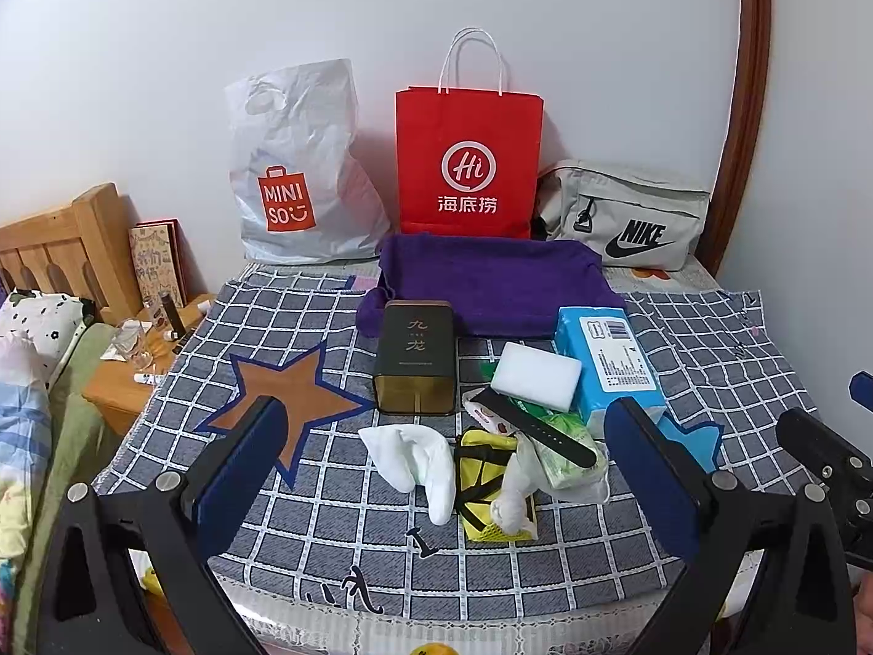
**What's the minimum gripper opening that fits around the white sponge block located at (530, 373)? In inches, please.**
roughly 2.0 inches

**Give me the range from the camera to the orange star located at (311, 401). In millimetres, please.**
roughly 384 millimetres

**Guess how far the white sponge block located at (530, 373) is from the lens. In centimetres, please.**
roughly 35.6 centimetres

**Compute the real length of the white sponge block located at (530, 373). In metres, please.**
roughly 0.079 metres

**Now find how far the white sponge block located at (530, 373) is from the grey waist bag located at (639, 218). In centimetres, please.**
roughly 41.6 centimetres

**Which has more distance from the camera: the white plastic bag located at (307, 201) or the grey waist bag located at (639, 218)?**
the grey waist bag

